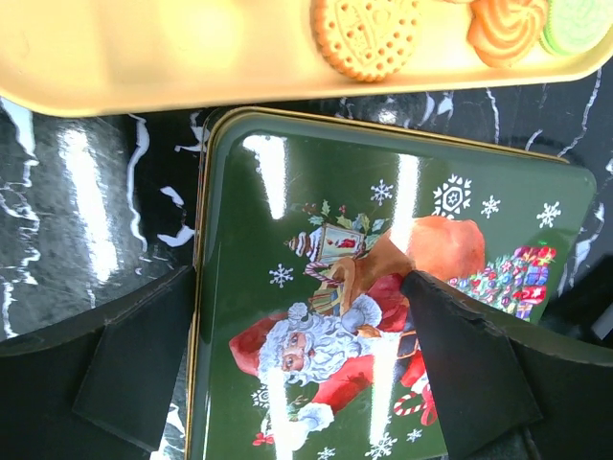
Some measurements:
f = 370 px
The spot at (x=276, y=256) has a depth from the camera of 131 millimeters.
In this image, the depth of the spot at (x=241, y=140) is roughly 114 millimeters.
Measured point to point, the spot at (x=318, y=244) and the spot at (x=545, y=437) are 84 millimeters apart.
